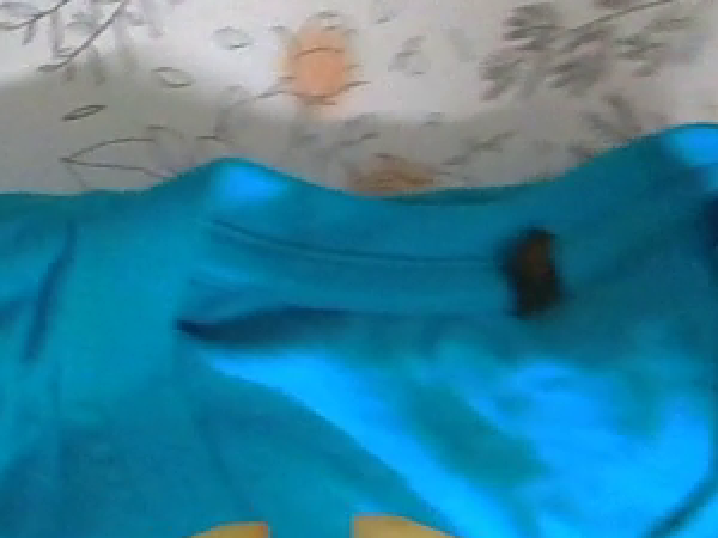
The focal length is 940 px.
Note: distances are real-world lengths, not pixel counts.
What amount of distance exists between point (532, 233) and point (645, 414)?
4.8 cm

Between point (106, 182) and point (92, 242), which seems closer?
point (92, 242)

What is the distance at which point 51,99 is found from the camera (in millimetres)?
163

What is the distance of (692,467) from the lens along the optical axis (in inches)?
8.72

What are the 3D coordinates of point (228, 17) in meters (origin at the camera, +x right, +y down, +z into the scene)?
(-0.026, -0.050, 0.182)

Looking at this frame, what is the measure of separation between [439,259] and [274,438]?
0.154 feet

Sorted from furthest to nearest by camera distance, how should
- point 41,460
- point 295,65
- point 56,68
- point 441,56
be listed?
point 441,56 > point 295,65 > point 56,68 > point 41,460

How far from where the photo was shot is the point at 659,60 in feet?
0.841

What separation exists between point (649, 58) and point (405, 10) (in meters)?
0.083

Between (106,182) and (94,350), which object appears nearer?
(94,350)

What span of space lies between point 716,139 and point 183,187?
5.34 inches

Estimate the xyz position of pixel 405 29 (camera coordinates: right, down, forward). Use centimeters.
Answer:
(1.0, -5.4, 20.7)

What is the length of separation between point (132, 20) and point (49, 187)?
1.40 inches

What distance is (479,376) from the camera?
0.589ft

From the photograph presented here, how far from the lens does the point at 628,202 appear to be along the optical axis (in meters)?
0.217

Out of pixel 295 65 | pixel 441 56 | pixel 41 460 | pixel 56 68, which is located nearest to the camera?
pixel 41 460

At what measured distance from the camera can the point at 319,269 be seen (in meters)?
0.166

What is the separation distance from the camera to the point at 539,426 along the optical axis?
0.629 feet

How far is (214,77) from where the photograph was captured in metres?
0.181

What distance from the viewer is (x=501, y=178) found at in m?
0.226

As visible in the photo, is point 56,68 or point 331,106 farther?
point 331,106

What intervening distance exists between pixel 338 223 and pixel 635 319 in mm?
77

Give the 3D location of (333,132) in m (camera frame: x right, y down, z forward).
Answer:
(-0.006, -0.029, 0.198)
